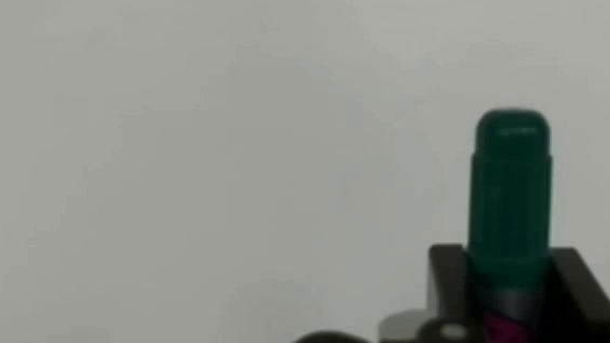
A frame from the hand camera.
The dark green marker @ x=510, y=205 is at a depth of 15.5 cm.
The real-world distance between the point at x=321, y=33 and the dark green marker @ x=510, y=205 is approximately 15.9 cm.
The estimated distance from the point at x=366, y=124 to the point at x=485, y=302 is 14.9 cm.
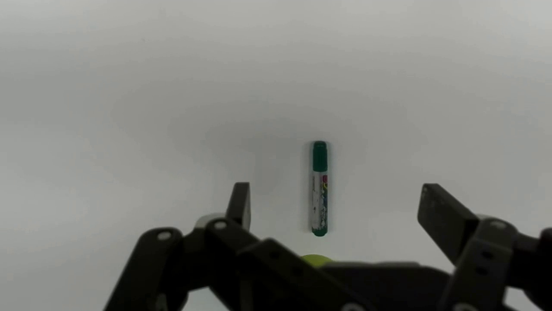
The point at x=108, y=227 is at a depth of 40.1 cm.
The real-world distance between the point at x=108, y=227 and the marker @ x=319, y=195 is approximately 26.9 cm.
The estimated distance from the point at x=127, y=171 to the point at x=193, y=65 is 15.0 cm.
